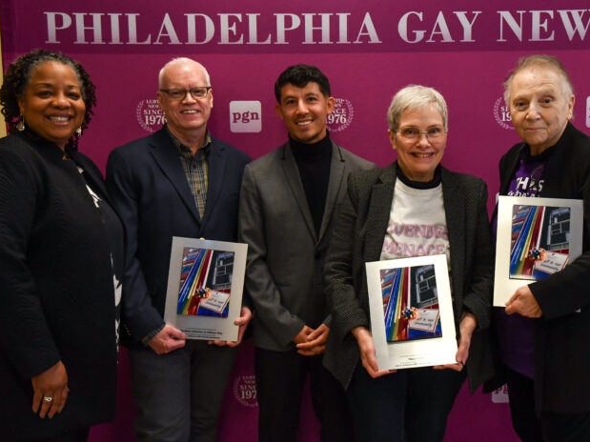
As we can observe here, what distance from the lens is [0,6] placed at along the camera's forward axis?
267 cm

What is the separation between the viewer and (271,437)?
2.32 metres

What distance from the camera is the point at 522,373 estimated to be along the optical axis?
6.46 ft

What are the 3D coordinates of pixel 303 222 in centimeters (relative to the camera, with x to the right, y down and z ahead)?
(4, 1, 225)

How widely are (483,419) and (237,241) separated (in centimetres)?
178

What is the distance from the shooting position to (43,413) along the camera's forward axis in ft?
5.35

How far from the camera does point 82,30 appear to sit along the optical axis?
2.69 meters

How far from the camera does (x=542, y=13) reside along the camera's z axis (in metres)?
2.69

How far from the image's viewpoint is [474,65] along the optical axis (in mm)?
2713

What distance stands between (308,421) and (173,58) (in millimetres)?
2141

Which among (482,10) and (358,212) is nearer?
(358,212)

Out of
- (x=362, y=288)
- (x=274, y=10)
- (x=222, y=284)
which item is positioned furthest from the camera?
(x=274, y=10)

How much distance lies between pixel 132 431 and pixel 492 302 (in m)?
2.11

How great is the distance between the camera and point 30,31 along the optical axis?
2684 mm

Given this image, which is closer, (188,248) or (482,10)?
(188,248)

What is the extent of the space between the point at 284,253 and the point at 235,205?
332mm

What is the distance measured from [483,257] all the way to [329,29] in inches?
59.1

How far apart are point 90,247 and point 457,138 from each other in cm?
197

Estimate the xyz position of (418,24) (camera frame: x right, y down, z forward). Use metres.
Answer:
(0.66, -1.05, 2.69)

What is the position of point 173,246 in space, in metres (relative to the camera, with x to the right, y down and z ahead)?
(-0.52, 0.11, 2.18)

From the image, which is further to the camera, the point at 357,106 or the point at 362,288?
the point at 357,106

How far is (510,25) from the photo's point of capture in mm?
2693

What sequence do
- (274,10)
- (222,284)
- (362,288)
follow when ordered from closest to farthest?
(362,288)
(222,284)
(274,10)
